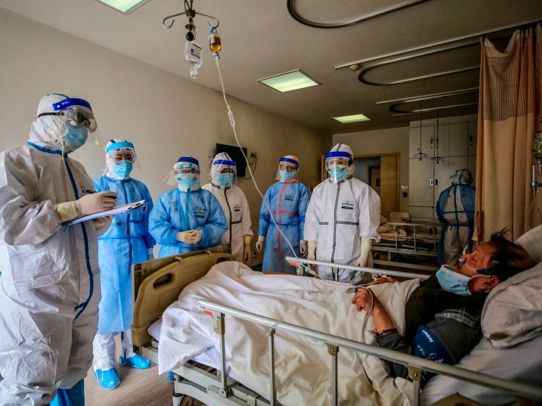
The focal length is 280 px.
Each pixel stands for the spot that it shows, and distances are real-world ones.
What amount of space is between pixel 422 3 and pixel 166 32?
2.40 meters

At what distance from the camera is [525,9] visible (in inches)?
103

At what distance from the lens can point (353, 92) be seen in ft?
15.8

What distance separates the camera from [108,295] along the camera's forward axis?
230 centimetres

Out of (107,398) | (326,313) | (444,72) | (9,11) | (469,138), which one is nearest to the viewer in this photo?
(326,313)

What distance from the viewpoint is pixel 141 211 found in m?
2.55

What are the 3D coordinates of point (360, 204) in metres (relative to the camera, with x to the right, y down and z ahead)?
(0.87, 0.02, 2.78)

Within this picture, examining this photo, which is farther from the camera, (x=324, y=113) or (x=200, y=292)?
(x=324, y=113)

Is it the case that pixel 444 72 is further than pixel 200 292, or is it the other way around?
pixel 444 72

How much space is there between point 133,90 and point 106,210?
104 inches

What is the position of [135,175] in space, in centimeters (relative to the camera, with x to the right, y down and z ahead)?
(-163, -33, 335)

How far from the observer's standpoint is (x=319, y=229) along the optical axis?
297 cm

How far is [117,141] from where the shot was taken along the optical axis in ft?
8.20

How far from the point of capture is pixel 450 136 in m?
5.87

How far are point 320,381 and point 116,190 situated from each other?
2168mm

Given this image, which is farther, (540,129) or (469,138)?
(469,138)

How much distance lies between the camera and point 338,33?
117 inches

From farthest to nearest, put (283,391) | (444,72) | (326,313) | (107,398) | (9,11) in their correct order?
(444,72)
(9,11)
(107,398)
(326,313)
(283,391)

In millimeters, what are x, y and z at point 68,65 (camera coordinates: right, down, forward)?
(-2076, -1402, 2815)

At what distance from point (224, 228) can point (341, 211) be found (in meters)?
1.14

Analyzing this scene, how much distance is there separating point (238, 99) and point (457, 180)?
151 inches

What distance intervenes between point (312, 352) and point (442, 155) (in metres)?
5.86

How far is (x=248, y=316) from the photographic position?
4.23 ft
